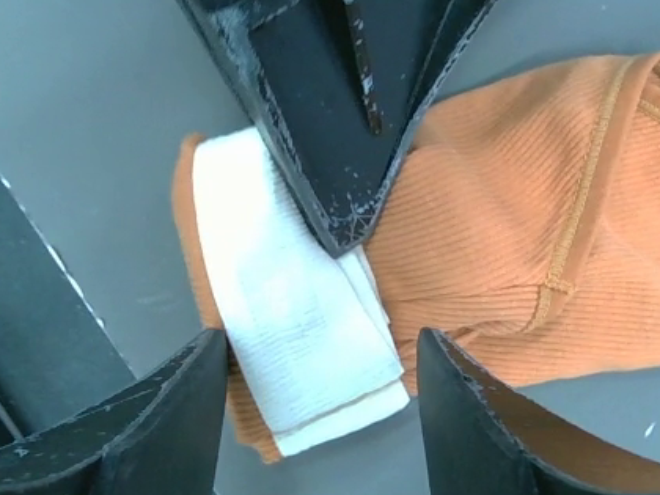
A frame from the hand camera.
the cream waistband at column 299, row 302 forward separation from the jaw tips along the approach axis: 0.9 centimeters.
